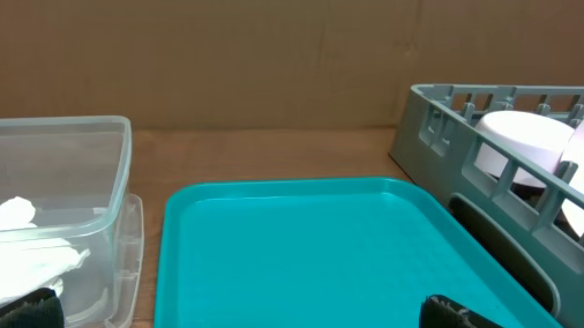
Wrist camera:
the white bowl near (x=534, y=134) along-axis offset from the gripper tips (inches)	12.0
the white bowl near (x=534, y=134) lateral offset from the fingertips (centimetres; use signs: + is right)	+31.1
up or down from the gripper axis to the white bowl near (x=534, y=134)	down
